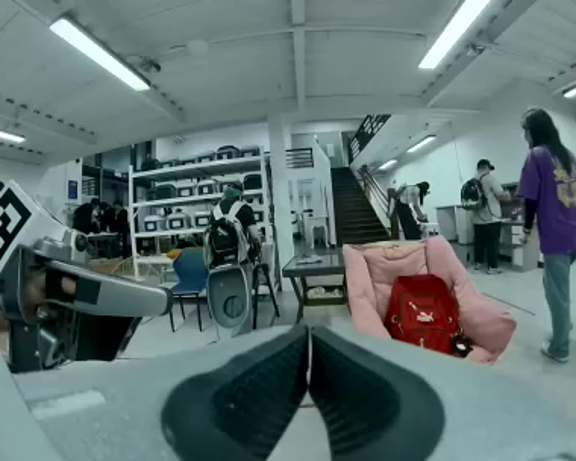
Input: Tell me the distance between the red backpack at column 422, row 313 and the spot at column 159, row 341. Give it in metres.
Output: Approx. 2.27 metres
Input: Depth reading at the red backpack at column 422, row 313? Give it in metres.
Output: Approx. 0.94 metres
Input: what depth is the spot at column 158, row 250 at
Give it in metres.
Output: Approx. 3.55 metres
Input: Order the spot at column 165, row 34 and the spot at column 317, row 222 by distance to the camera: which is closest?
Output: The spot at column 165, row 34
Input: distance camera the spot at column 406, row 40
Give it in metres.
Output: Approx. 1.87 metres
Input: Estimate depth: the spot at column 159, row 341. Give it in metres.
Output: Approx. 2.01 metres
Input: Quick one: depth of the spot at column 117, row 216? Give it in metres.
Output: Approx. 4.96 metres
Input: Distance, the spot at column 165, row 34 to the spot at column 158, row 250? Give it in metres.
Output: Approx. 3.06 metres
